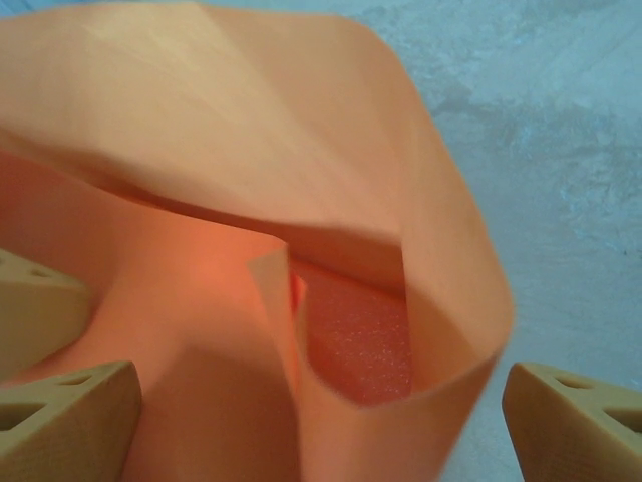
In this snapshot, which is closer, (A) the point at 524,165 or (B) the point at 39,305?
(B) the point at 39,305

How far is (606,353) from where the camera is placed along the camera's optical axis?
202 mm

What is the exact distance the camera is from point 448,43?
0.341 metres

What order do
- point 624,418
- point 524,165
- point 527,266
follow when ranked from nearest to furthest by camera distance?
point 624,418
point 527,266
point 524,165

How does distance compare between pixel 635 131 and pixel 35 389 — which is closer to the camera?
pixel 35 389

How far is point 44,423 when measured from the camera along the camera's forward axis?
0.214ft

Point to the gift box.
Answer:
[361, 341]

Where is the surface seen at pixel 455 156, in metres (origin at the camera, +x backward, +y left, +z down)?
(-0.285, -0.099, -0.060)

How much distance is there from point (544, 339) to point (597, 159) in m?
0.127

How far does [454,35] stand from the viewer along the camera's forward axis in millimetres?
343

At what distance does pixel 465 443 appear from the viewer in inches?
7.96

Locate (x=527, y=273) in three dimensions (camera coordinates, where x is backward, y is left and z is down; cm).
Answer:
(-23.2, -12.3, 2.1)

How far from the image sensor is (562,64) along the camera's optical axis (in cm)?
29.5

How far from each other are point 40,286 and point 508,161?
0.272m

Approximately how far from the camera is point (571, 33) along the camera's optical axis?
0.306 meters

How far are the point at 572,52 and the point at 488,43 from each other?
0.207 ft

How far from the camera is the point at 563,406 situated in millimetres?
73

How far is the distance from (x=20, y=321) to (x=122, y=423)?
0.036 metres
